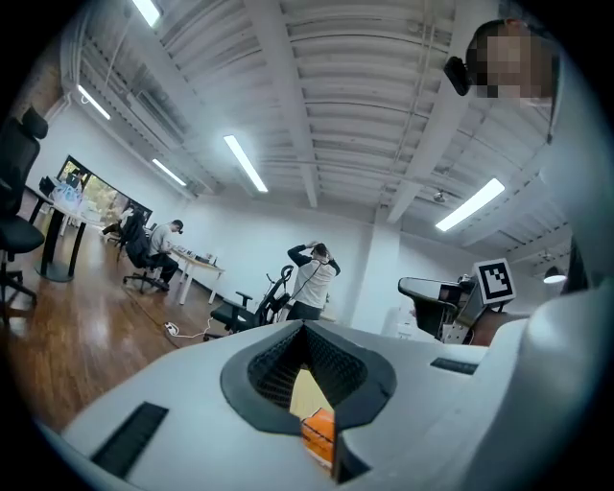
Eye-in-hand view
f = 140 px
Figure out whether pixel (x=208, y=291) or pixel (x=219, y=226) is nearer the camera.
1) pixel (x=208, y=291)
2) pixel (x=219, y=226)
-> 1
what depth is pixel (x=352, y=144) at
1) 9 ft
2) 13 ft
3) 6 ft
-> 3
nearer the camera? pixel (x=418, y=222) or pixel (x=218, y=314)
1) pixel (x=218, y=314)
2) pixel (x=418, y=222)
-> 1
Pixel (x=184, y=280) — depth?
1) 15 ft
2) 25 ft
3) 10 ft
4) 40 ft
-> 3
